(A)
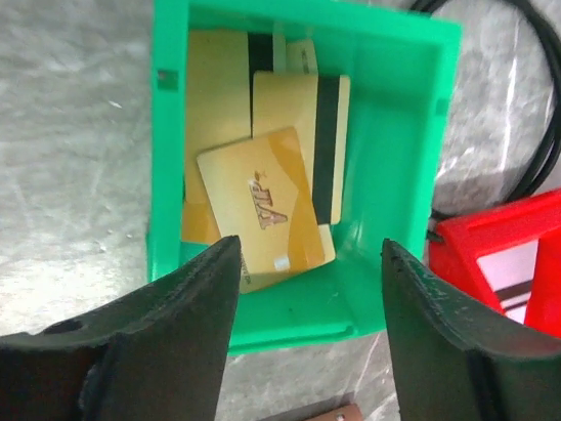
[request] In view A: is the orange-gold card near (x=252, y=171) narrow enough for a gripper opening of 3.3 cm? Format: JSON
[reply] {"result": false}
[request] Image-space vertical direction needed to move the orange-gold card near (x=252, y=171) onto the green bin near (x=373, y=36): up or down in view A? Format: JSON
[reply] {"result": "up"}
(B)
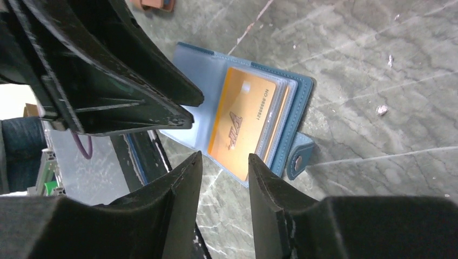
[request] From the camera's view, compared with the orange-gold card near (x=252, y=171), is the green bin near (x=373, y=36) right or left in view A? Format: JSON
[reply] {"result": "right"}
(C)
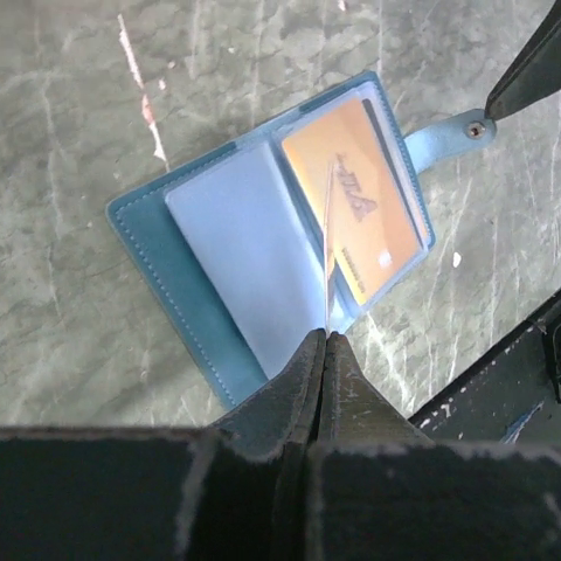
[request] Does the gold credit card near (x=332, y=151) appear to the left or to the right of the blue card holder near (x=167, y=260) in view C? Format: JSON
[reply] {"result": "right"}
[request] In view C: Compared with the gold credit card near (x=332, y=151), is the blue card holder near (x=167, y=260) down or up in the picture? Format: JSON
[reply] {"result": "down"}
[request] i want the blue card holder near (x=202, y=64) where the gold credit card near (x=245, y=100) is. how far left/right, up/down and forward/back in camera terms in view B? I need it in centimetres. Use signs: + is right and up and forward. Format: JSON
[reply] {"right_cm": 3.9, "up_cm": -3.7, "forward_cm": -3.0}
